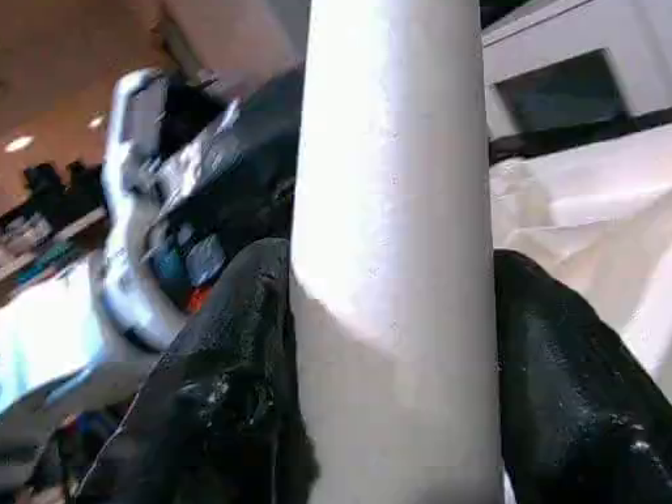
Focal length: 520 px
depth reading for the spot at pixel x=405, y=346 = 8 cm
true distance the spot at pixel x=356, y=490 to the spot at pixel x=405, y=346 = 2 cm
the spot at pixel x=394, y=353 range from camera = 8 cm
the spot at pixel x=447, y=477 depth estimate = 8 cm
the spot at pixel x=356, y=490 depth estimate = 8 cm
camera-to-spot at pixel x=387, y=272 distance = 9 cm
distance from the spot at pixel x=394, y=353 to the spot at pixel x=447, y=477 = 2 cm
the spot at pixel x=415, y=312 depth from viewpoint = 9 cm
